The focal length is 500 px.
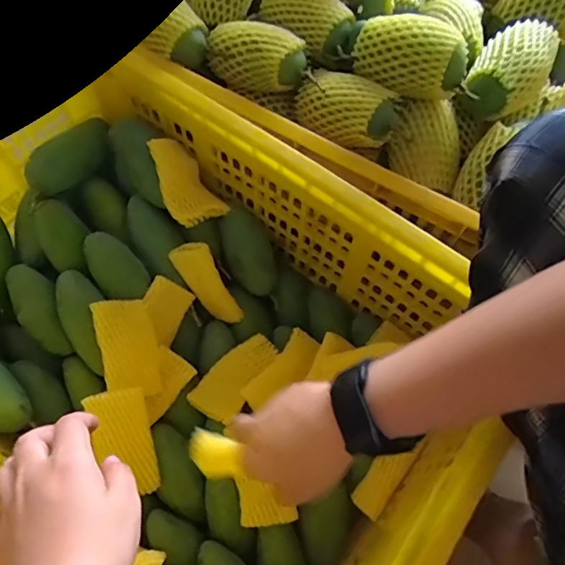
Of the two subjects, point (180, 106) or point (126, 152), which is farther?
point (126, 152)

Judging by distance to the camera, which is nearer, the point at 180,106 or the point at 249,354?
the point at 180,106

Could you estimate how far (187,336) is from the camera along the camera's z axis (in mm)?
613

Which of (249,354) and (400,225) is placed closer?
(400,225)

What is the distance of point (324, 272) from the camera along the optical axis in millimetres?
613

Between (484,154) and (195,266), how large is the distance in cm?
32.6

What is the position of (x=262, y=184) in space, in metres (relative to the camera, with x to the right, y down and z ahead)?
(-0.023, -0.108, 0.545)

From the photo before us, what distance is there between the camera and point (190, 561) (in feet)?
1.720

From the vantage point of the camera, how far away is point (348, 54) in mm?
523

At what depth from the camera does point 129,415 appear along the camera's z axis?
1.699 feet

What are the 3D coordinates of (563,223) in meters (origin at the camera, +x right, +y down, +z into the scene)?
(0.162, -0.034, 0.285)

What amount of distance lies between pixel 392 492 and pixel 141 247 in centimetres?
39.9

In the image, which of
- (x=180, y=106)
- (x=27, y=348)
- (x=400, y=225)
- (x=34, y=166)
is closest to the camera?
(x=400, y=225)

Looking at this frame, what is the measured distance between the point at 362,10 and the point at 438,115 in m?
0.151

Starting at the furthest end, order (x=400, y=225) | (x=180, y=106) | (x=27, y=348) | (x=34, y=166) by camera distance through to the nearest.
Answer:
1. (x=27, y=348)
2. (x=34, y=166)
3. (x=180, y=106)
4. (x=400, y=225)

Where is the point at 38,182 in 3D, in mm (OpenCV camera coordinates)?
(-282, -115, 572)

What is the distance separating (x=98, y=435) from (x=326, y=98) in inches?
16.49

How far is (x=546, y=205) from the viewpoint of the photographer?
0.292 m

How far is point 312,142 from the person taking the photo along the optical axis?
49.7cm

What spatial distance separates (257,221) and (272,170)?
12.3 cm

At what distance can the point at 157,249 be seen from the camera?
59.8 centimetres

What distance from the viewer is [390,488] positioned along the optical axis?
21.16 inches

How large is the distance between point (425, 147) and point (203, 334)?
33.8 cm
